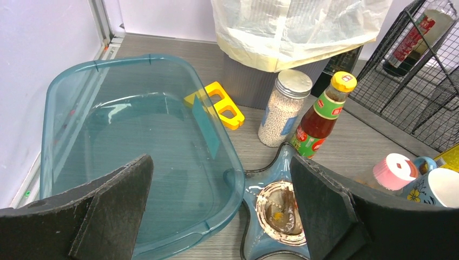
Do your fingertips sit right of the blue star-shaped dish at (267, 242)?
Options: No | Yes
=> No
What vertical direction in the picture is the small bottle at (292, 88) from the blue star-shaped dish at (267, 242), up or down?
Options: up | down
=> up
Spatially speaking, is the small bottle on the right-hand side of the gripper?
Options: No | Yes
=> Yes
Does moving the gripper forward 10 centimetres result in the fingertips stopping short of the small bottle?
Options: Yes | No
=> Yes
